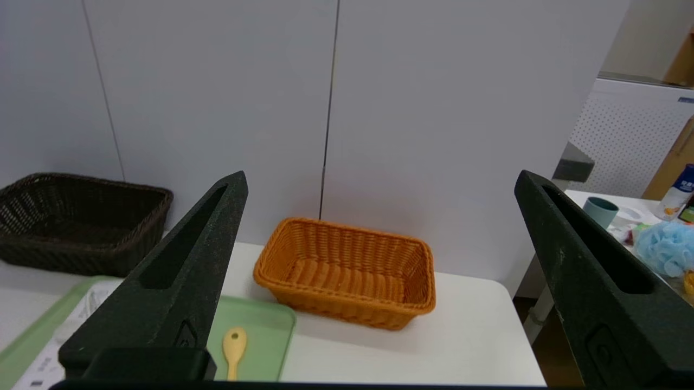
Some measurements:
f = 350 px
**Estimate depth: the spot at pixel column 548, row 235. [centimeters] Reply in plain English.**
Its depth is about 9.8 centimetres.

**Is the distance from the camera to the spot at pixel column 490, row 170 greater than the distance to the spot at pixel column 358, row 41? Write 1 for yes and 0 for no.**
1

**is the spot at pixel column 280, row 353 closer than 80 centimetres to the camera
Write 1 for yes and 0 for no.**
1

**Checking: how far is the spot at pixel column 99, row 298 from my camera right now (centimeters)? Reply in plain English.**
Roughly 52.3 centimetres.

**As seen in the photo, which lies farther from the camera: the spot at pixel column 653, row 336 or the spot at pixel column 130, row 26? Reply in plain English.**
The more distant is the spot at pixel column 130, row 26.

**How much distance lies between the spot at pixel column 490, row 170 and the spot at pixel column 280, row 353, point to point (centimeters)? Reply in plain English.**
The distance is about 45.0 centimetres.

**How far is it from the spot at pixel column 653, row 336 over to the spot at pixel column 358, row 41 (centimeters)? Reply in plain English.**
Straight line: 52.5 centimetres.

